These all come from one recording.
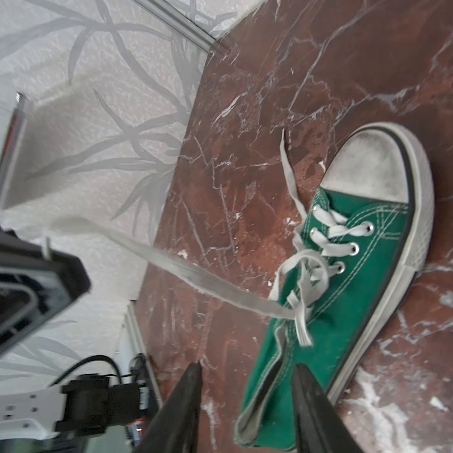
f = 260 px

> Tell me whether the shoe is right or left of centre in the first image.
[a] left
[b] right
b
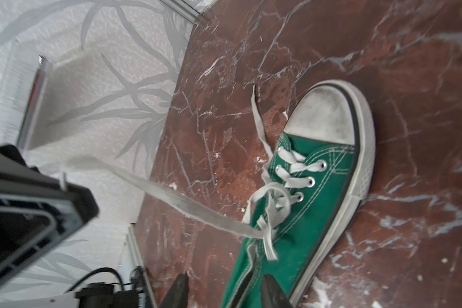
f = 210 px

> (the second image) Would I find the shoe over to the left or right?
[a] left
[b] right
b
